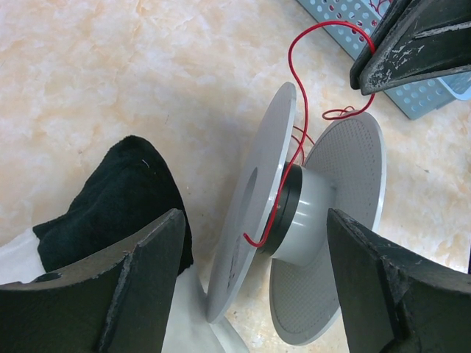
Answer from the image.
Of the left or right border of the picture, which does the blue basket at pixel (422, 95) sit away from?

left

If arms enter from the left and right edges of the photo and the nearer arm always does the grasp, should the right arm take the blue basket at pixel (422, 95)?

yes

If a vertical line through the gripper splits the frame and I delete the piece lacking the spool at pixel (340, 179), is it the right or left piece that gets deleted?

left

